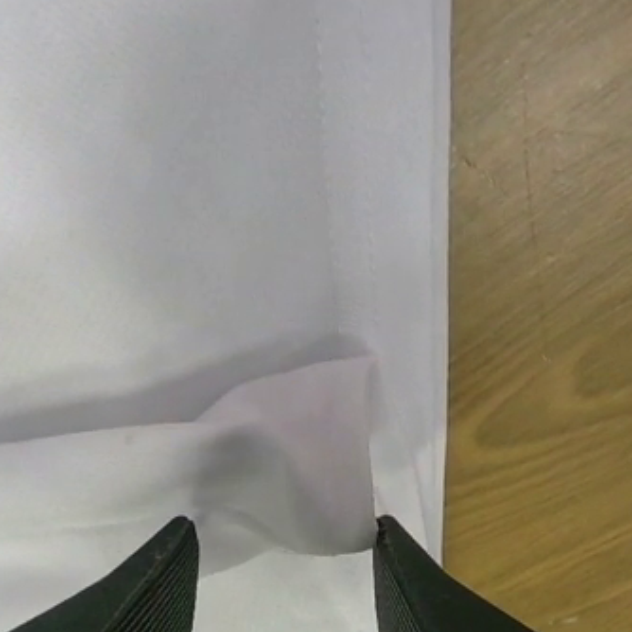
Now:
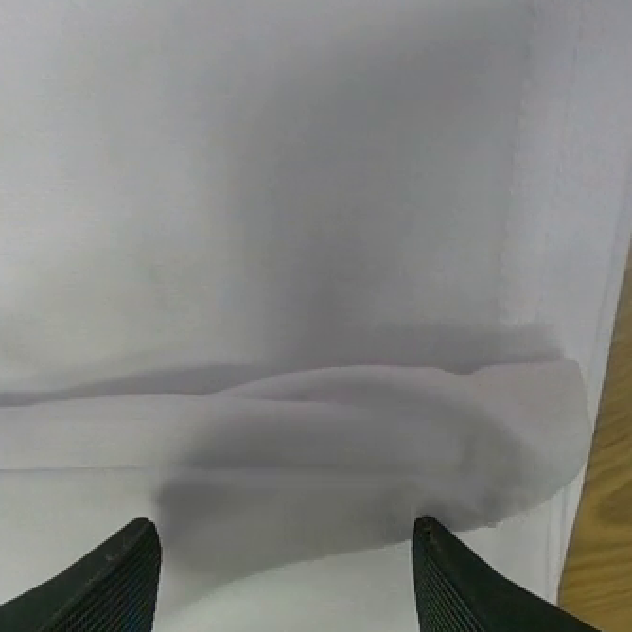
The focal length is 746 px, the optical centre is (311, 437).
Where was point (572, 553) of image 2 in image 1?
[455, 484]
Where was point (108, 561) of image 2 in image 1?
on the gripper
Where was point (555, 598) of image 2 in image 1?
[450, 527]
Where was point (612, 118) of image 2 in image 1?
[418, 41]
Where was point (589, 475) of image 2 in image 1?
[458, 406]
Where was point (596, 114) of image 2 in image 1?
[402, 39]
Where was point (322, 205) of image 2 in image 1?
[148, 161]
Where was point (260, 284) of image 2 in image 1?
[102, 249]
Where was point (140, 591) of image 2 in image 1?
on the gripper
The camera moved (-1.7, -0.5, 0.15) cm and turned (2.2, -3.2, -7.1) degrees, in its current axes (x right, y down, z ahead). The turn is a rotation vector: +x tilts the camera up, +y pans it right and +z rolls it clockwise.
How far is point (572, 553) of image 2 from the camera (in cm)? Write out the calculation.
Same point in image 1: (455, 484)
Lens distortion: small
Without the rotation = (455, 484) rotated by (-2.2, 3.2, 7.1) degrees = (490, 534)
Shift in x = 490 - 572 = -82 px
Pixels from centre = 490 - 311 = 179 px
Depth = (focal length · move right - pixels from centre · move ahead) / shift = (746 · (-1.7) - 179 · 0.15) / (-82) = (-1268.2 - 26.85) / (-82) = -1295.05 / (-82) = 15.8 cm
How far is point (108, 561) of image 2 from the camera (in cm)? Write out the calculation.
Same point in image 1: it moves with the camera, so can't triangulate
Depth ≈ 12.0 cm
